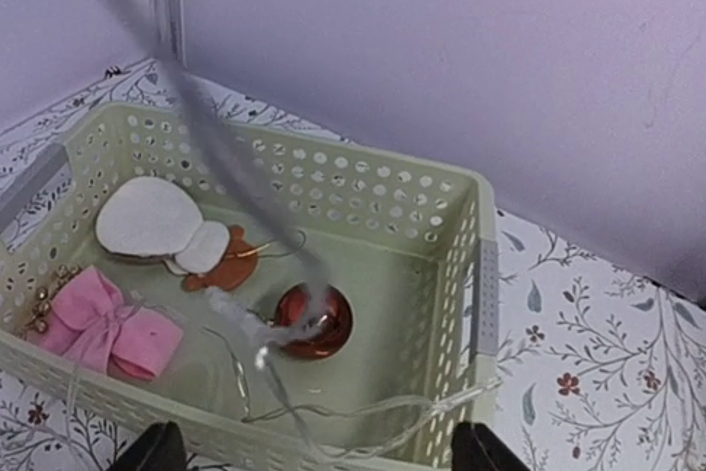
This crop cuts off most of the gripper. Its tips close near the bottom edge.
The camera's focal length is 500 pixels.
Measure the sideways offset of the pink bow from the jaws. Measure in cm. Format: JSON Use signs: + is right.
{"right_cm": -13.6}
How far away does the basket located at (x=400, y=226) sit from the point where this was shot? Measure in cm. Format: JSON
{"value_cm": 35.9}
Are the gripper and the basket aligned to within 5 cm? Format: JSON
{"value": false}
